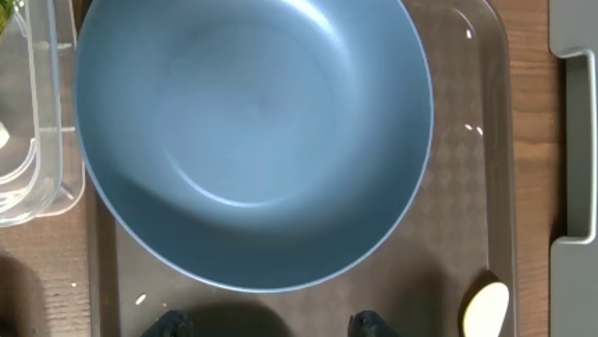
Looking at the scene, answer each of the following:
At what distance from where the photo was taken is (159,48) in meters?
0.257

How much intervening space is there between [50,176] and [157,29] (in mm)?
101

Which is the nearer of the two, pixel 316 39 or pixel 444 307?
pixel 316 39

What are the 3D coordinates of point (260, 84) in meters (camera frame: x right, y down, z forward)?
(-0.025, -0.053, 0.286)

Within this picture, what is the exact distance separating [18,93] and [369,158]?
0.208m

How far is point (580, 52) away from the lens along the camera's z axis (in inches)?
14.57

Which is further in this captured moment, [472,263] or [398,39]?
[472,263]

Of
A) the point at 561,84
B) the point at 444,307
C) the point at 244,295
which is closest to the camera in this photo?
the point at 244,295

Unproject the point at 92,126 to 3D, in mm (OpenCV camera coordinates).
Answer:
(-103, -21, 219)

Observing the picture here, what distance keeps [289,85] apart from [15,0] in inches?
6.62

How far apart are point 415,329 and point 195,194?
0.190m

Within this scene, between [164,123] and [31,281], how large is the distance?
114 mm

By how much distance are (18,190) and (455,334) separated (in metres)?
0.314

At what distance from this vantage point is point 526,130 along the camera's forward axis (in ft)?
1.253

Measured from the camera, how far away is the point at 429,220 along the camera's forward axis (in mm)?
340

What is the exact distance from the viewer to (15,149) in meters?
0.228

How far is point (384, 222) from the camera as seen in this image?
26.5cm

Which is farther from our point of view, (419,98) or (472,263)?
(472,263)

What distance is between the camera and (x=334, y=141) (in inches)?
11.99

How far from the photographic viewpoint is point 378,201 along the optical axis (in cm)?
27.8

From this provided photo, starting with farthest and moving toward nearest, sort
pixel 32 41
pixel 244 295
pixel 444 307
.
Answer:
pixel 444 307 > pixel 244 295 > pixel 32 41

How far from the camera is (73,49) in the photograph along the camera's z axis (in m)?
0.241

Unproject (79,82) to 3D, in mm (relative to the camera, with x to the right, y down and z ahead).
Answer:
(-105, -41, 209)
